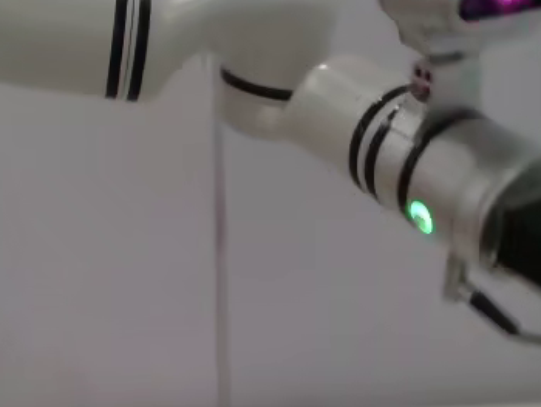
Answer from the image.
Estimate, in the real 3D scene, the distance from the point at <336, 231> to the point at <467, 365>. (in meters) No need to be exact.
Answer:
Around 0.18 meters.
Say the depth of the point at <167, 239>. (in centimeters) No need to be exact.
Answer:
Close to 82 centimeters.
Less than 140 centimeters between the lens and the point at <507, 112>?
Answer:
yep
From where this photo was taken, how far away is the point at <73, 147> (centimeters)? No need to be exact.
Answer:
Approximately 79 centimeters.
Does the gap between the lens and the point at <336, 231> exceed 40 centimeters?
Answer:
yep
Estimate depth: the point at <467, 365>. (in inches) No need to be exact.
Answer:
36 inches.
